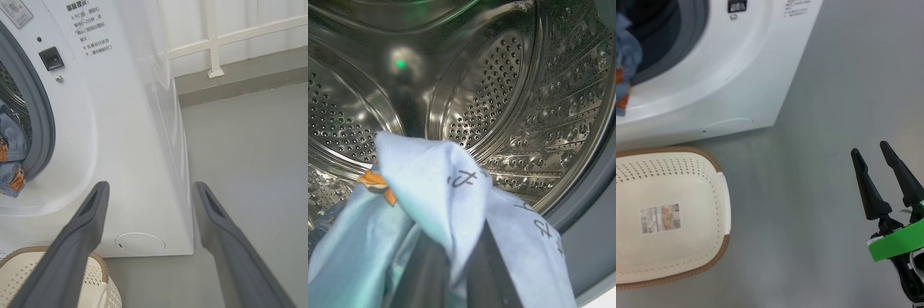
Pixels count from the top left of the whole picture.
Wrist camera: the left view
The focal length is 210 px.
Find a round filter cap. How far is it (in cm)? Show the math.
Pixel: (140, 243)
Endpoints: (116, 244), (165, 244)
Size in pixels = 165 - 116 = 49 px
Real size: about 10.3 cm
Depth = focal length * real size / size in pixels = 210 * 10.3 / 49 = 44.1 cm
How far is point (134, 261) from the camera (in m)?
0.49
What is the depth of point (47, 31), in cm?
21.2
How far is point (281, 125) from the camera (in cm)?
68.2
